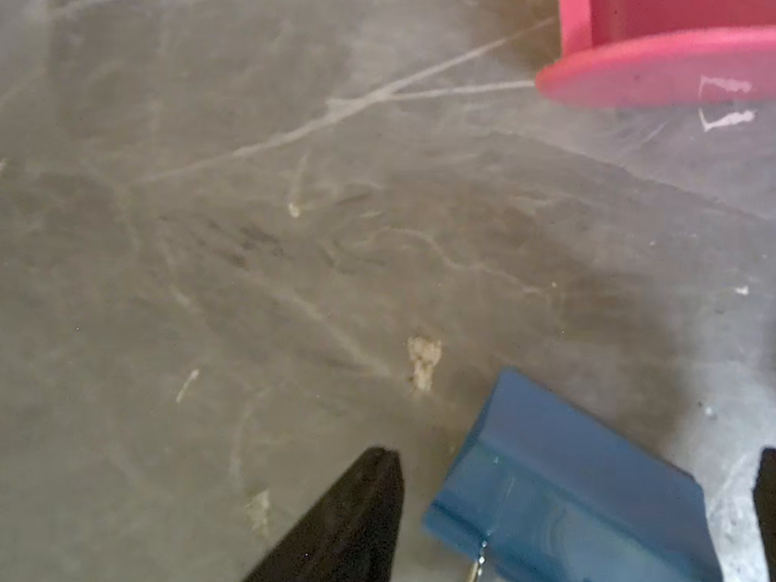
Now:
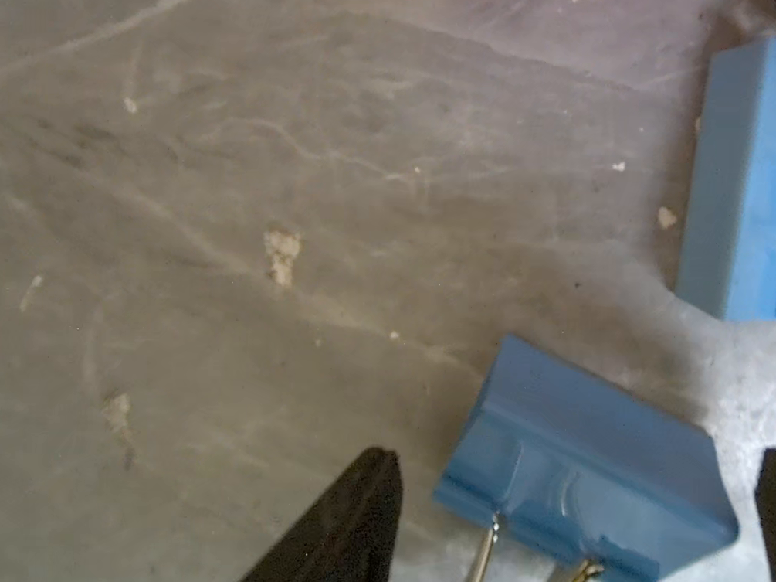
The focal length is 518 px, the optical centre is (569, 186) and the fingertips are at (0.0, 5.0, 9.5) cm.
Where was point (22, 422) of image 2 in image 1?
[168, 513]
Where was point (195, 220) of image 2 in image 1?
[345, 323]
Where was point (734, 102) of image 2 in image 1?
out of view
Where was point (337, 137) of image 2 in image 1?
[481, 250]
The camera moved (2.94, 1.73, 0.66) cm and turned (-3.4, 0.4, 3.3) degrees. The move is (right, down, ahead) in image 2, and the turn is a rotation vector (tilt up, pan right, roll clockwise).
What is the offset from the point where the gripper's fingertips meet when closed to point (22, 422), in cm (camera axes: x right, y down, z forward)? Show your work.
In image 1: (168, 513)
Lens distortion: small
With the camera's turn undone = (168, 513) rotated by (3.4, -0.4, -3.3) degrees = (195, 495)
Parallax in x = 195 − 22 = 173 px
Pixels from centre = 195 − 569 = -374 px
Depth = (focal length × move right − pixels from centre × move ahead) / parallax = (518 × 2.94 − (-374) × 0.66) / 173 = (1522.92 − (-246.84)) / 173 = 1769.76 / 173 = 10.2 cm
Right of the camera ≈ -10.8 cm
Down from the camera ≈ 4.4 cm
From the fingertips = (right, down, depth) − fingertips = (-10.8, 4.4, 10.2) − (0.0, 5.0, 9.5) = (-10.8, -0.6, 0.7) cm
Between the fingers? no
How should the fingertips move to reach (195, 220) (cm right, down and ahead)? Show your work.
In image 1: (345, 323)
Lens distortion: small
With the camera's turn undone = (345, 323) rotated by (3.4, -0.4, -3.3) degrees = (351, 303)
Parallax in x = 351 − 195 = 156 px
Pixels from centre = 351 − 569 = -218 px
Depth = (focal length × move right − pixels from centre × move ahead) / parallax = (518 × 2.94 − (-218) × 0.66) / 156 = (1522.92 − (-143.88)) / 156 = 1666.8 / 156 = 10.7 cm
Right of the camera = (x − centre x) × depth / focal length = (195 − 569) × 10.7 / 518 = -7.7 cm
Down from the camera = (y − centre y) × depth / focal length = (220 − 186) × 10.7 / 518 = 0.7 cm
From the fingertips = (right, down, depth) − fingertips = (-7.7, 0.7, 10.7) − (0.0, 5.0, 9.5) = (-7.7, -4.3, 1.2) cm
Between the fingers? no
